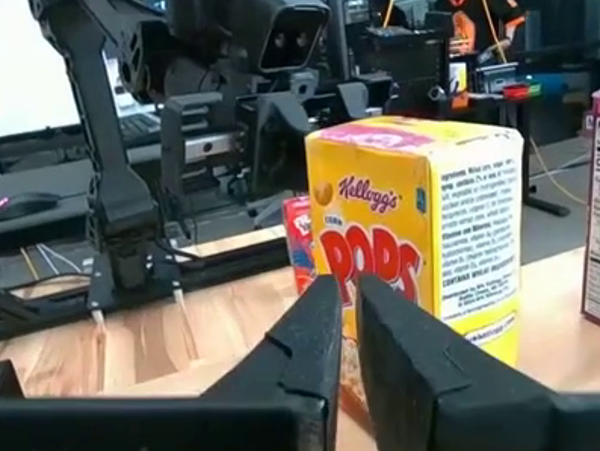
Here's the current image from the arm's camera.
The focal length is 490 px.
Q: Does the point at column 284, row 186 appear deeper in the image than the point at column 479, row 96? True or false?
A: False.
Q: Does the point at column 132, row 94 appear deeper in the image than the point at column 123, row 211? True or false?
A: False.
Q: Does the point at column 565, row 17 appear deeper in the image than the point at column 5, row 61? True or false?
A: True.
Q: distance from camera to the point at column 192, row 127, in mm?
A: 270
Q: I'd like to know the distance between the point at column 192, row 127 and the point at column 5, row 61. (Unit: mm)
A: 3961
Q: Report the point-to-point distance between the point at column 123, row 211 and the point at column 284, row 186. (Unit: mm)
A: 395
